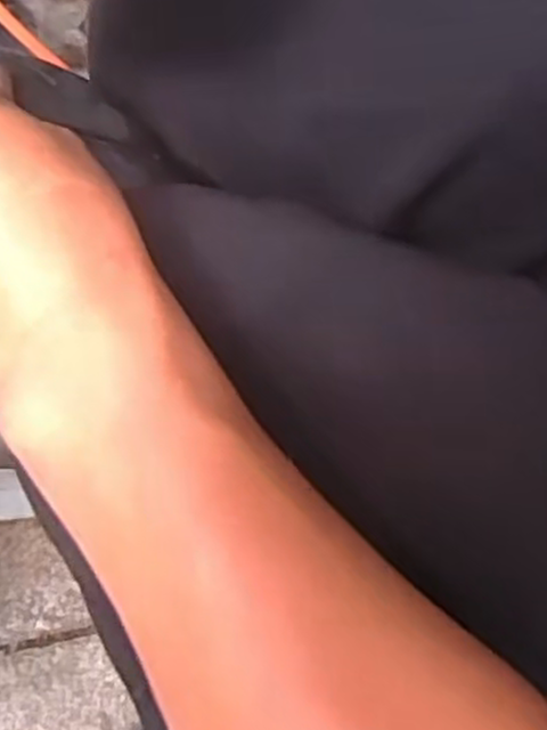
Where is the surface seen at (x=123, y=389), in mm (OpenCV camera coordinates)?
(-41, 6, 233)

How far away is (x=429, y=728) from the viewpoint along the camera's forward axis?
0.202 metres

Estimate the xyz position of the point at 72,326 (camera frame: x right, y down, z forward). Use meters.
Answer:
(-0.056, -0.011, 0.238)

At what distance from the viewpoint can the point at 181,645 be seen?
0.709 feet

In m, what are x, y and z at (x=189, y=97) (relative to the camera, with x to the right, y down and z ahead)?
(-0.036, -0.114, 0.368)

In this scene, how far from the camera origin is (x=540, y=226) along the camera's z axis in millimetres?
422

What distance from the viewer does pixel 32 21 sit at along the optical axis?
59.2 cm

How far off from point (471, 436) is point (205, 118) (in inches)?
6.71

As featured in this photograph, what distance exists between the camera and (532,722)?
0.707 ft

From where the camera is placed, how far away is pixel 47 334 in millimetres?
241

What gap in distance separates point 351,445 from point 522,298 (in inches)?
3.82

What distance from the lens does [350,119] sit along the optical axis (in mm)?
382

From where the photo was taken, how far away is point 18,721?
2.133 feet

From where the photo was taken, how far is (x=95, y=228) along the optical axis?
0.248 m
